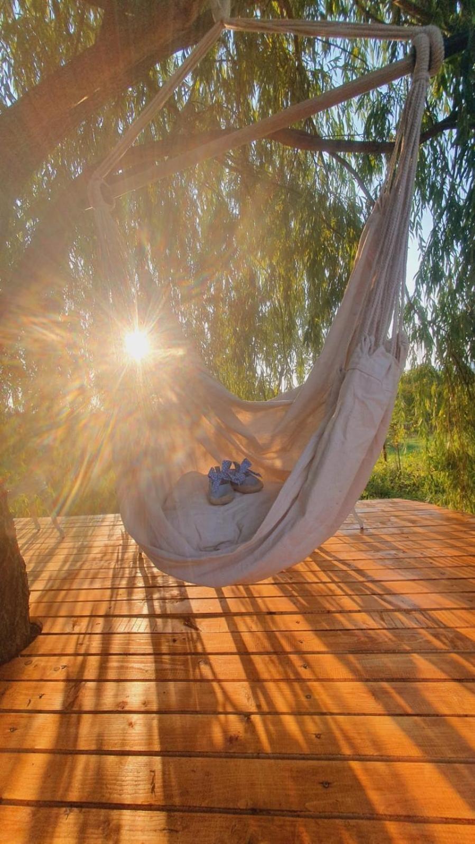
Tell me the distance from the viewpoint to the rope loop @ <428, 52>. Estimated at 1.44 m.
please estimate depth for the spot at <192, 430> 1.93 m.
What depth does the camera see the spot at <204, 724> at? About 1.32 m from the camera.
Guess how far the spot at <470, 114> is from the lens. Approximately 1.95 m.
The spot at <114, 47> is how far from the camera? 1.53 m from the camera.
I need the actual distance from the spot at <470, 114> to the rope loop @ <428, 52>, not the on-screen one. approx 0.60 m
